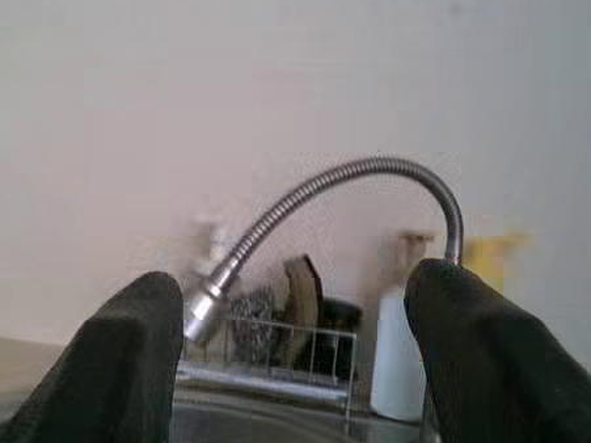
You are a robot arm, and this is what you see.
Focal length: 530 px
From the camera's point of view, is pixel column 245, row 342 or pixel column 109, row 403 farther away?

pixel column 245, row 342

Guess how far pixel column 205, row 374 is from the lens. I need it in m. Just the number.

0.546

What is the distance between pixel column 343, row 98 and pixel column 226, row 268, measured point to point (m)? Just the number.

0.305

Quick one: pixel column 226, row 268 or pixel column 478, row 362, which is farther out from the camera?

pixel column 226, row 268

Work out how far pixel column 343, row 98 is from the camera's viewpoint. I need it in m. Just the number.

0.606

